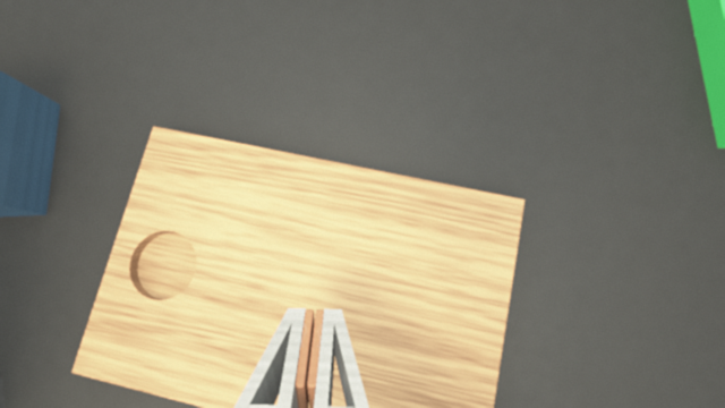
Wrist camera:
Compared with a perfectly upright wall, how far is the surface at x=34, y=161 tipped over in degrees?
Roughly 0 degrees.

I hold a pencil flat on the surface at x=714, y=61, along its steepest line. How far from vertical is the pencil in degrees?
Roughly 0 degrees.

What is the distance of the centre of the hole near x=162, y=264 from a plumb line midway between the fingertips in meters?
Roughly 0.06 m.

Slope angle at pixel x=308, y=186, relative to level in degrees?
Roughly 0 degrees.

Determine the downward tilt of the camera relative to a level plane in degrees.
Roughly 78 degrees.

